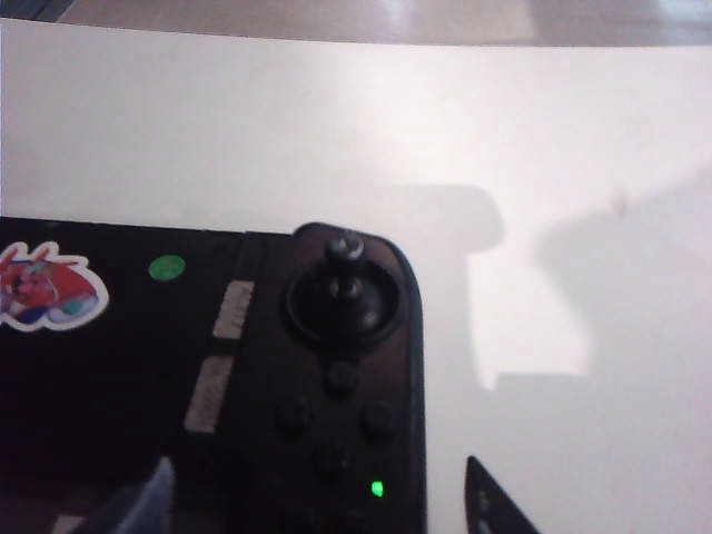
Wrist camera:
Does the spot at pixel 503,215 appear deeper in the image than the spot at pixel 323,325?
yes
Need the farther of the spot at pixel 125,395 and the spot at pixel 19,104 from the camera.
spot at pixel 19,104
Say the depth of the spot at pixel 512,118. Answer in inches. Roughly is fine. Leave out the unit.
9
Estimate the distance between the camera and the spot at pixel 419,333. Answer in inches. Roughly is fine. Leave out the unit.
5
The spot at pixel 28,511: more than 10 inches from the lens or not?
no
